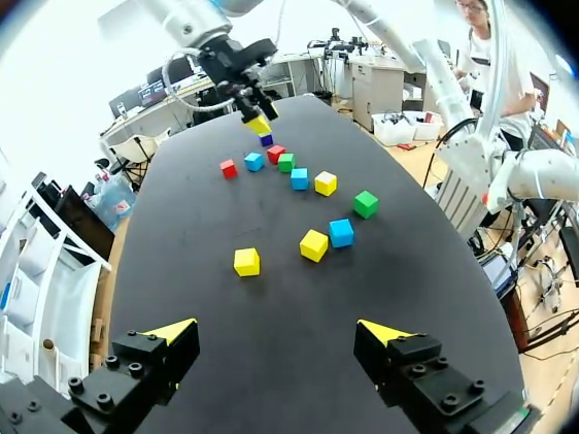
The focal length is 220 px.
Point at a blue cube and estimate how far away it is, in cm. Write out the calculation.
Position in the image: (342, 236)
Edges: (338, 220), (344, 246)
Apparent size = sqrt((344 - 338)^2 + (246 - 220)^2) = 27 px
True size: about 4.0 cm
Depth = focal length * true size / apparent size = 220 * 4.0 / 27 = 32.6 cm
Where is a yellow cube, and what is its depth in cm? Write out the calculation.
Position in the image: (314, 241)
Edges: (301, 239), (325, 251)
Apparent size = sqrt((325 - 301)^2 + (251 - 239)^2) = 27 px
True size: about 3.8 cm
Depth = focal length * true size / apparent size = 220 * 3.8 / 27 = 31.0 cm
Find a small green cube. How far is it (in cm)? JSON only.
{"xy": [287, 161], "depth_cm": 43.5}
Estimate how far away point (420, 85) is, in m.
1.462
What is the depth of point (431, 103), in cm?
151.5
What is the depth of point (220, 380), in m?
0.240
